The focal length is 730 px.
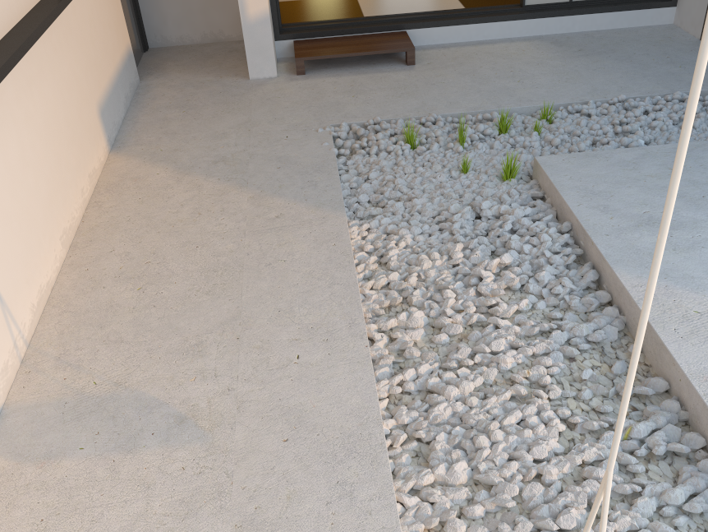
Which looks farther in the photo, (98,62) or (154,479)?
(98,62)

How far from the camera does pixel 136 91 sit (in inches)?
169

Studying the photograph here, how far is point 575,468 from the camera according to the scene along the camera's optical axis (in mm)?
1832

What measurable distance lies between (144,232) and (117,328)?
0.63m

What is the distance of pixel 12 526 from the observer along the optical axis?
1726mm

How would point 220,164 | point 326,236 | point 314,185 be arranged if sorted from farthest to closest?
point 220,164
point 314,185
point 326,236

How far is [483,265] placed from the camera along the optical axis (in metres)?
2.56

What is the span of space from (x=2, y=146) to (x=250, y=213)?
0.95 meters

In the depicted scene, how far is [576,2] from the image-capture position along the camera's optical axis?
473cm

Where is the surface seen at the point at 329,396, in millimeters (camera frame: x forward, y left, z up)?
(2039, 69, -371)

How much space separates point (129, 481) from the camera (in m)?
1.82

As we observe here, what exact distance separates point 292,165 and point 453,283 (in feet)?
3.78

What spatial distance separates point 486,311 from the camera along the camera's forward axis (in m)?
2.40

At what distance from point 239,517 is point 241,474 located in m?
0.13

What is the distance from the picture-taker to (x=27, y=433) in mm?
1990

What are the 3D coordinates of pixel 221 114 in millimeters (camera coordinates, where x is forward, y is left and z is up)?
(3906, 699, 793)

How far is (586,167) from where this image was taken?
3009 mm

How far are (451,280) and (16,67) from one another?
5.42ft

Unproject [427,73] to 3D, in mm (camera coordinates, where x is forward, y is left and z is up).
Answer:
(4250, -423, 1099)

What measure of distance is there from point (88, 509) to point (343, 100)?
2729 millimetres

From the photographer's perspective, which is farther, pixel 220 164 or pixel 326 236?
pixel 220 164

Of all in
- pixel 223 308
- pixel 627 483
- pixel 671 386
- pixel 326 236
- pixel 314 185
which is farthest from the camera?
pixel 314 185

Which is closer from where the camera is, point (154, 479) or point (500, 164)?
point (154, 479)
